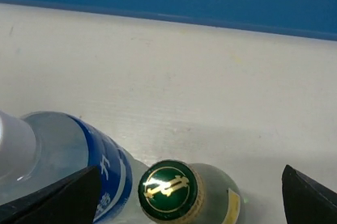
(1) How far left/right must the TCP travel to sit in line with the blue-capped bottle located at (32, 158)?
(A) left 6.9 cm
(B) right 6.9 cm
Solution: A
